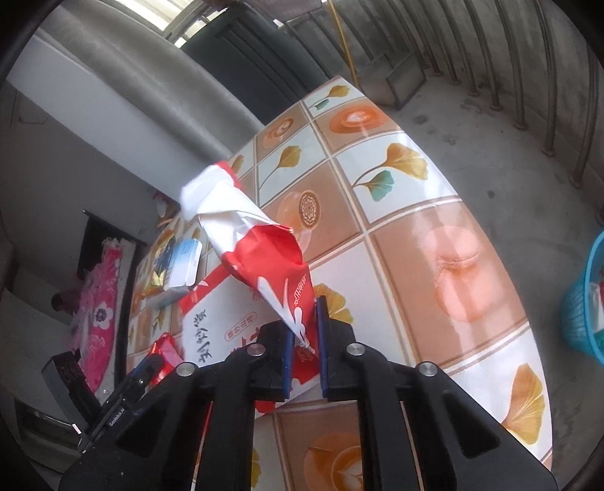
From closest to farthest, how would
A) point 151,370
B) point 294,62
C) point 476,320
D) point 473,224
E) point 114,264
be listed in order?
point 476,320 < point 473,224 < point 151,370 < point 294,62 < point 114,264

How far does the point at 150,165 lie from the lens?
30.12 inches

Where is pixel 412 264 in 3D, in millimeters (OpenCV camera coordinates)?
(59, 9, 123)

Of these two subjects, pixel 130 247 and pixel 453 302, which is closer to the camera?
pixel 453 302

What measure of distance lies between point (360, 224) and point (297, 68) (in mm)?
791

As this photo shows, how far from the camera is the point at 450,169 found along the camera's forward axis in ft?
2.011

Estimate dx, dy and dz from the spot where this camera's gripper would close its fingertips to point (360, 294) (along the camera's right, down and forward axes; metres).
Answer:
(0.029, -0.009, 0.004)

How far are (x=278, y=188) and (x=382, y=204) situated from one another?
0.419ft

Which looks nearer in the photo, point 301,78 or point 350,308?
point 350,308

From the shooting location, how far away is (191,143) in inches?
27.65

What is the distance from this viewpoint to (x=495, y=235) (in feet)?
1.525

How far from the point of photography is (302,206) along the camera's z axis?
0.203m

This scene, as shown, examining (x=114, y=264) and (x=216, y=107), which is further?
(x=114, y=264)

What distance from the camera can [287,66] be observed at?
24.82 inches

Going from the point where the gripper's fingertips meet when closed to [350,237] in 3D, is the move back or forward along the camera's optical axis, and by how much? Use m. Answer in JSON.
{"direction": "forward", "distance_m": 0.027}

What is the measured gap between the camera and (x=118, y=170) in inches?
47.79

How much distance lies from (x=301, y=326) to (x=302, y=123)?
0.894ft

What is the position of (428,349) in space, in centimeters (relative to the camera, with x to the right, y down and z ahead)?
(5.9, 5.0, 9.6)

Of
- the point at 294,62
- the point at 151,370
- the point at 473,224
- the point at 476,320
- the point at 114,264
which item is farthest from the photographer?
the point at 114,264

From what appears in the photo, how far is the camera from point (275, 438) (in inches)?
4.64

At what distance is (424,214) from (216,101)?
789 millimetres

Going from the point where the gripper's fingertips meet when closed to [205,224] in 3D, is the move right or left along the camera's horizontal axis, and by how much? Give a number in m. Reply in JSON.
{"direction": "left", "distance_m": 0.043}

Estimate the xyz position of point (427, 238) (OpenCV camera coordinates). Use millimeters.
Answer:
(70, -6, 125)

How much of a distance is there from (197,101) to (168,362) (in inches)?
31.36

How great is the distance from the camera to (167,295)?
276 mm

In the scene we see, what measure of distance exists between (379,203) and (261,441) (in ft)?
0.627

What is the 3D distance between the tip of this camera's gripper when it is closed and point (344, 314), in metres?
0.021
